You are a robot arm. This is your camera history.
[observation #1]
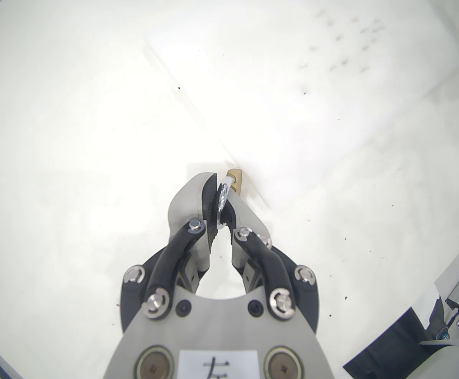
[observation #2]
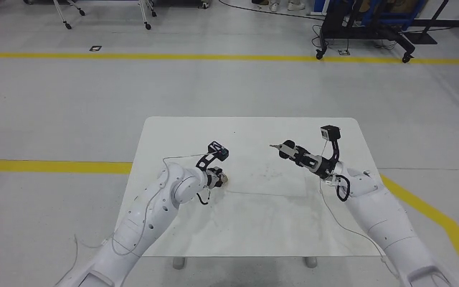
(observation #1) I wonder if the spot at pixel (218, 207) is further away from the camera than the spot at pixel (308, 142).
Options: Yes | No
No
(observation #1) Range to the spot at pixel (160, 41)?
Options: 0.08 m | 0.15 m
0.15 m
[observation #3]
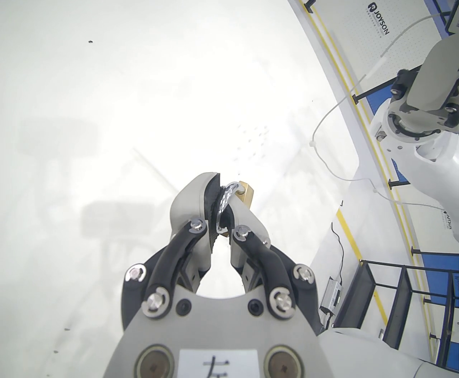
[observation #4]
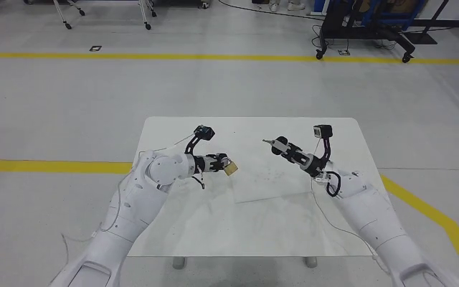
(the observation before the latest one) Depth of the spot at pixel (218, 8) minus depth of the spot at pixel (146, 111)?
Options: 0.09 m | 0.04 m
0.09 m
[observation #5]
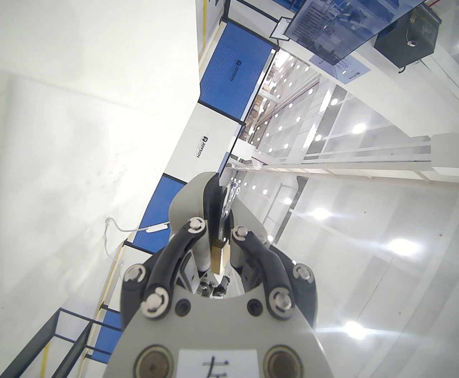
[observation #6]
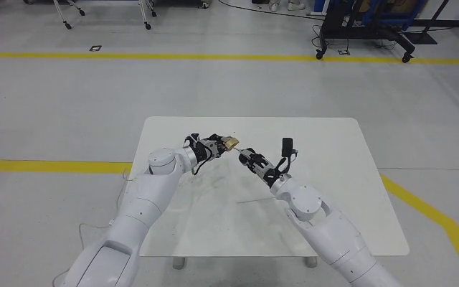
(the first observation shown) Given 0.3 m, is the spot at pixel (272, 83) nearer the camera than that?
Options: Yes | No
Yes
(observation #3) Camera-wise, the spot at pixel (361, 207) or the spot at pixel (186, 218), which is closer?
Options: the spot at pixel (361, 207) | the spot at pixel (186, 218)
the spot at pixel (186, 218)
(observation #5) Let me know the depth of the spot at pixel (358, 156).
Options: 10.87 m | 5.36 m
5.36 m
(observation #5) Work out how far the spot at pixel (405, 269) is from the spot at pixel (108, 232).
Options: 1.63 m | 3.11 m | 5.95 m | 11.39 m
5.95 m
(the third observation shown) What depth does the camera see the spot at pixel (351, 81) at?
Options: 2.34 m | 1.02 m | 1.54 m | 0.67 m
2.34 m
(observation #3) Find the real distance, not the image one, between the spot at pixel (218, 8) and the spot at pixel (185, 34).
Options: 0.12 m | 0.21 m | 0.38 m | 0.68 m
0.12 m
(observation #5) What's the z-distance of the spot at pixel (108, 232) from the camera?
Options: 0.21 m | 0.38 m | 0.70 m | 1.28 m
0.38 m
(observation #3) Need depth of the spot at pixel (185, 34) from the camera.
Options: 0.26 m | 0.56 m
0.26 m
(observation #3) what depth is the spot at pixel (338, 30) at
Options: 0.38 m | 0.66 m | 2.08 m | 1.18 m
2.08 m
